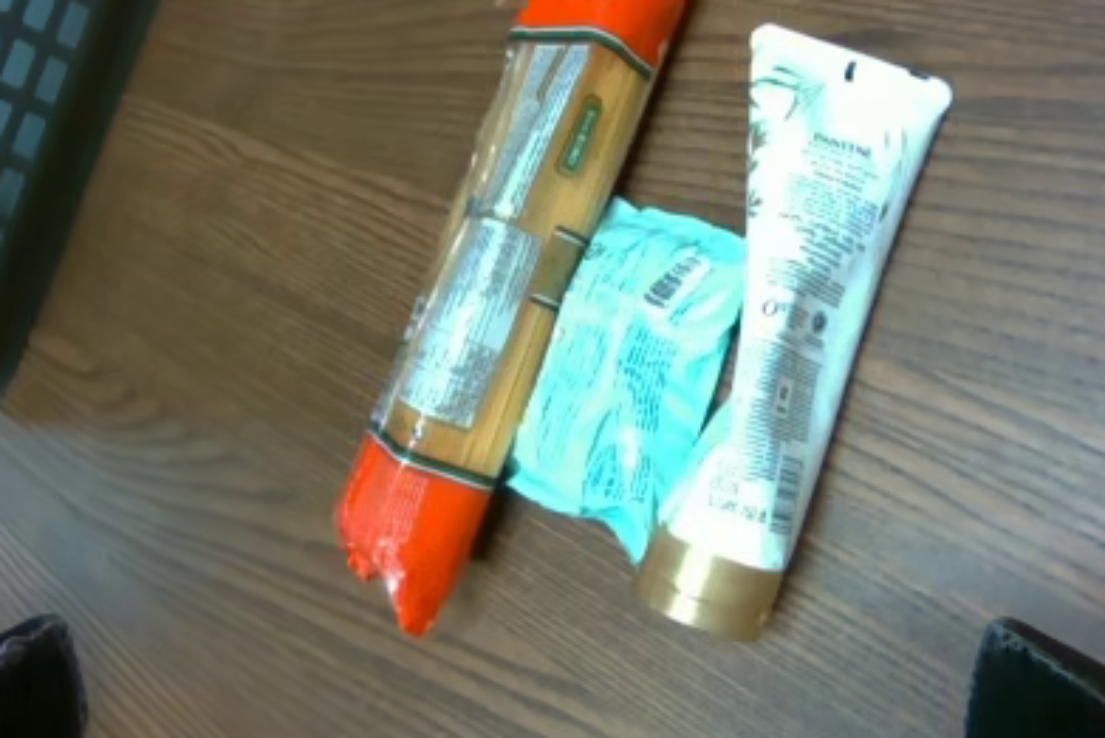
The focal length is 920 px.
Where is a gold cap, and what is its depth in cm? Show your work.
Position in the image: (702, 589)
Edges: (641, 566), (769, 611)
Size in pixels = √((769 − 641)² + (611 − 566)²) = 136 px
Actual size ≈ 4.4 cm
Depth = focal length × actual size ÷ size in pixels = 920 × 4.4 ÷ 136 = 29.8 cm
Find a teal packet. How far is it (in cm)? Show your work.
Position in the image: (651, 306)
Edges: (579, 517), (683, 218)
Size in pixels = √((683 − 579)² + (517 − 218)²) = 317 px
Actual size ≈ 12.5 cm
Depth = focal length × actual size ÷ size in pixels = 920 × 12.5 ÷ 317 = 36.3 cm
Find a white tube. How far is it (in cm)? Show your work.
Position in the image: (846, 114)
Edges: (669, 615), (856, 54)
Size in pixels = √((856 − 669)² + (615 − 54)²) = 591 px
Actual size ≈ 20.5 cm
Depth = focal length × actual size ÷ size in pixels = 920 × 20.5 ÷ 591 = 31.9 cm
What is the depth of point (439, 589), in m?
0.360
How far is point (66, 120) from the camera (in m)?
0.567
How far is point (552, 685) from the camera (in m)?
0.368
